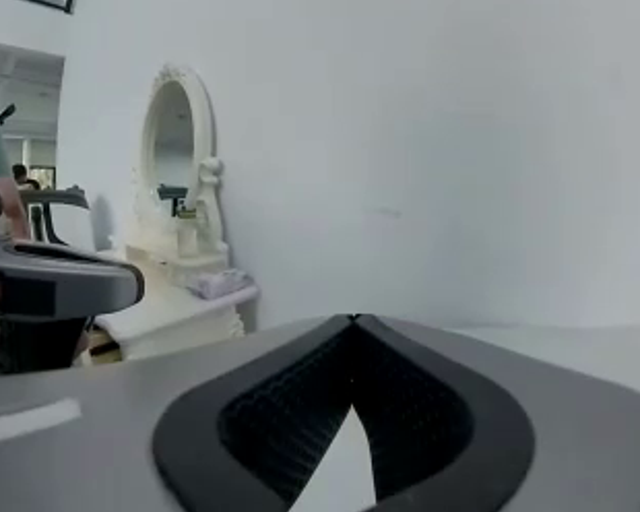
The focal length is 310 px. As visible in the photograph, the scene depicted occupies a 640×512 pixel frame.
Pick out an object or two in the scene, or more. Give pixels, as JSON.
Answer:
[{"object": "oval mirror", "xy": [178, 149]}]

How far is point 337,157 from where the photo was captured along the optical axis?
2.711 feet

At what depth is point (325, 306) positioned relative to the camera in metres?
0.95

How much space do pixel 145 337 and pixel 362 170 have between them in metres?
0.71

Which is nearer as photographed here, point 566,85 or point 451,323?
point 566,85

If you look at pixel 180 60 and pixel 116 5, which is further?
pixel 116 5

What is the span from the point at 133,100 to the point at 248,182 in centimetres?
103.1

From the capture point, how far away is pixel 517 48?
50.8 cm

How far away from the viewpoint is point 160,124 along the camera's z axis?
1305 mm

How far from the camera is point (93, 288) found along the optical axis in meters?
0.17

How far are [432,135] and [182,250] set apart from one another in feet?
2.88

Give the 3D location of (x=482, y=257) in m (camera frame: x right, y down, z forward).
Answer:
(0.373, 0.015, 0.676)

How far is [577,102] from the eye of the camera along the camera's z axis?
1.560 ft

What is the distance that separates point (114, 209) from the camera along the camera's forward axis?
66.90 inches

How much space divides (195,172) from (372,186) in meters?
0.68

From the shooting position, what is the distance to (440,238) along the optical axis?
2.364 ft

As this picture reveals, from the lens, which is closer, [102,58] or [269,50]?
[269,50]

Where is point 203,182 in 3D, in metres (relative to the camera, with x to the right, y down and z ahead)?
(-0.427, -0.251, 1.092)
